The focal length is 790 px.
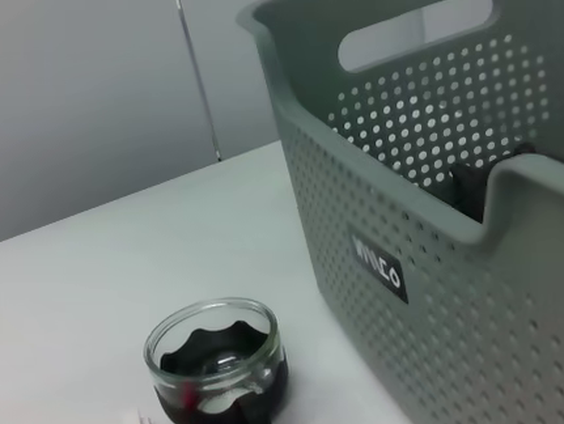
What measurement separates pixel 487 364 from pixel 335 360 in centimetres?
18.3

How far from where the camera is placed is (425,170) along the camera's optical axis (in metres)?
0.56

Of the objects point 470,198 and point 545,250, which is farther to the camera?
point 470,198

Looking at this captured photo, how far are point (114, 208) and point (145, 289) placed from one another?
0.529 ft

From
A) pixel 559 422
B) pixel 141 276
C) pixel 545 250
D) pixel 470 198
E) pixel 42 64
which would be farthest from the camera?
pixel 42 64

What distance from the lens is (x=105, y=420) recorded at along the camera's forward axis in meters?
0.47

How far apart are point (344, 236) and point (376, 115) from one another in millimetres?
157

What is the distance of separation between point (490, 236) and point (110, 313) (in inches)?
14.81

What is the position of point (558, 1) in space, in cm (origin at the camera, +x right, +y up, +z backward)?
(18.0, 13.7, -52.8)

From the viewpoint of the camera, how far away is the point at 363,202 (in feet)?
1.15

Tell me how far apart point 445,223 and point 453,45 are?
0.29m

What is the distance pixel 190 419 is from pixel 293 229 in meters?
0.23

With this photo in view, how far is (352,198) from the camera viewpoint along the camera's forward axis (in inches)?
14.23

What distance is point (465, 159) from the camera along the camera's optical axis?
1.854 ft

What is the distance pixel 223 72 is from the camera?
81.2 cm

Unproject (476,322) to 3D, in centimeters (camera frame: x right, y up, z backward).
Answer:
(7.0, -4.0, -29.2)

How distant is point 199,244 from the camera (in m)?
0.63

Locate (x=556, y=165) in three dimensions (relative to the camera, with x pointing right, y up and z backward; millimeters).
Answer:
(72, 12, -214)

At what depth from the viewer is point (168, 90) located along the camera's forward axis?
0.81 metres

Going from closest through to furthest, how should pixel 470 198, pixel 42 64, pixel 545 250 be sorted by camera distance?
pixel 545 250
pixel 470 198
pixel 42 64

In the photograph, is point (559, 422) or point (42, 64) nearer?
point (559, 422)

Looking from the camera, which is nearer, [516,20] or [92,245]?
[516,20]

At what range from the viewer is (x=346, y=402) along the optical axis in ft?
1.44
